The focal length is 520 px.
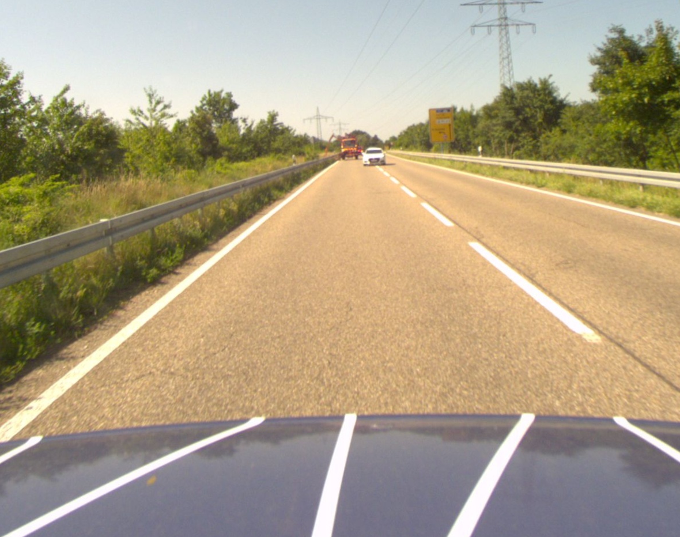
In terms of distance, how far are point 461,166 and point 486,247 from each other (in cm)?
2192

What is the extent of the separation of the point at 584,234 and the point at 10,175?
1519 centimetres

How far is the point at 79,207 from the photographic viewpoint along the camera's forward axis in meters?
13.4

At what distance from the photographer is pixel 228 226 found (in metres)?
10.5

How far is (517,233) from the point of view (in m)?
9.65

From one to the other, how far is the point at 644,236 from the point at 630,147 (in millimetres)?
19061

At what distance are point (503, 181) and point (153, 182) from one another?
44.8ft

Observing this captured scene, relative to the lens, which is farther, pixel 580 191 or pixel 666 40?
pixel 666 40

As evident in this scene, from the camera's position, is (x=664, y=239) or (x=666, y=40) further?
(x=666, y=40)

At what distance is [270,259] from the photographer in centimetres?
814

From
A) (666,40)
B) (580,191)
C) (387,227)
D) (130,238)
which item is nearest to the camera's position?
(130,238)

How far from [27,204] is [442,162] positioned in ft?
94.1

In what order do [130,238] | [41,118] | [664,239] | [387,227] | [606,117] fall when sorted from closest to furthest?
[130,238] → [664,239] → [387,227] → [41,118] → [606,117]

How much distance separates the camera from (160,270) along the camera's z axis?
22.6ft

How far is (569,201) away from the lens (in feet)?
45.3

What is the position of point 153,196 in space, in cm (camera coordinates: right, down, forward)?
(-579, -226, 1632)

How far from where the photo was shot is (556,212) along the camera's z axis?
12.0 meters

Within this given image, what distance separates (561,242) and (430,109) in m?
42.2

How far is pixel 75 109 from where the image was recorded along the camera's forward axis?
671 inches

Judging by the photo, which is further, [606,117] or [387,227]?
[606,117]

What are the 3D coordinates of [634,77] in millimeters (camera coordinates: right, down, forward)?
(12673, -8061, 21011)

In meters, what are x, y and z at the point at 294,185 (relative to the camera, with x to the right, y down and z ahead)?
(-1.88, -3.46, 21.63)

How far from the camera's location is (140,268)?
22.8 ft
